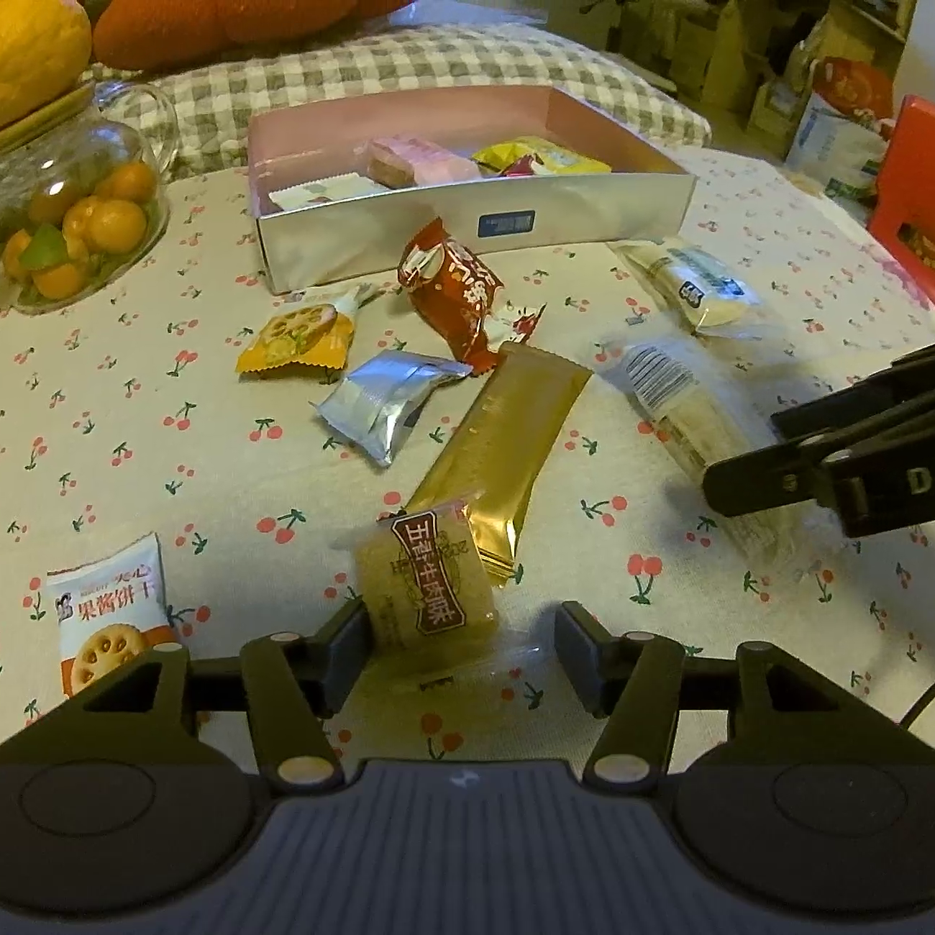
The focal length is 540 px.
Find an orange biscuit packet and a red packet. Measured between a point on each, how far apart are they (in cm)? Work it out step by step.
Orange biscuit packet: pixel (295, 337), depth: about 21.1 cm
Red packet: pixel (453, 287), depth: about 22.1 cm
Gap in the image plane: about 7.0 cm
Depth gap = 22.1 - 21.1 = 1.0 cm
Total distance = sqrt(gap in the image plane^2 + depth gap^2) = sqrt(7.0^2 + 1.0^2) = 7.1 cm
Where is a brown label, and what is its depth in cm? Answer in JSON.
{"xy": [423, 589], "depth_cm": 14.6}
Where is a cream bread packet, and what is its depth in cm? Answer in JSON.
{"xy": [696, 287], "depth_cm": 23.1}
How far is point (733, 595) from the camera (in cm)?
17.1
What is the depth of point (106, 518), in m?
0.18
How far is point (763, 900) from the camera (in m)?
0.03
